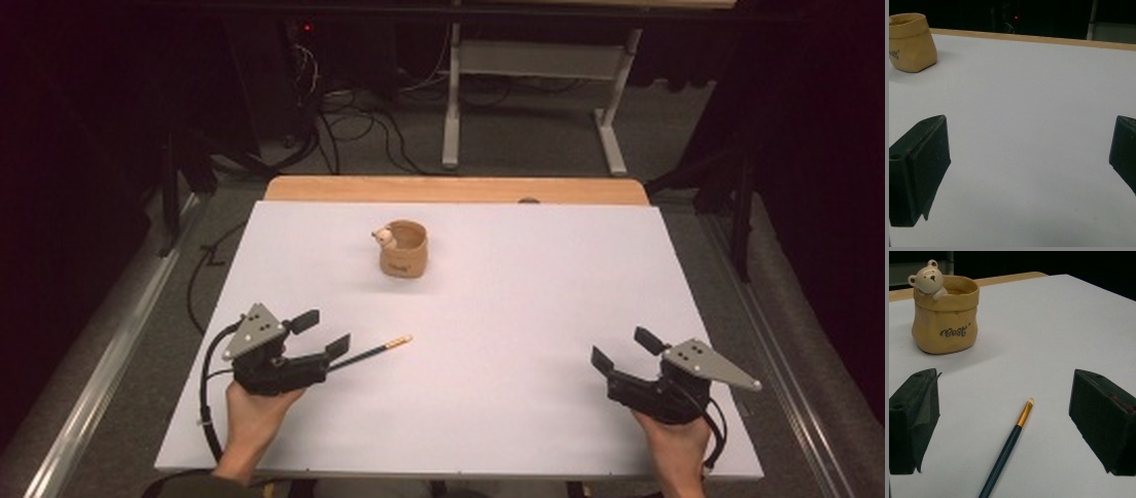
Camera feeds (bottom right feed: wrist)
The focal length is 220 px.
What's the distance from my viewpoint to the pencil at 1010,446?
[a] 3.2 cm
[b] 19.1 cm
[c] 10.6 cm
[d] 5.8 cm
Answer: b
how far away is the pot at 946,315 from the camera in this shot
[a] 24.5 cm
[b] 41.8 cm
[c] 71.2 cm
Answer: a
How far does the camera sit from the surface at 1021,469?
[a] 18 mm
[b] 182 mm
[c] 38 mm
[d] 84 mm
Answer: b
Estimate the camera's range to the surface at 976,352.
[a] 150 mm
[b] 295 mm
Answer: b
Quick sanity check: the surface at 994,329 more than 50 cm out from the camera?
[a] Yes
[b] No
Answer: b
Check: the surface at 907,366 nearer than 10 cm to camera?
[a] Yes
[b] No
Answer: b
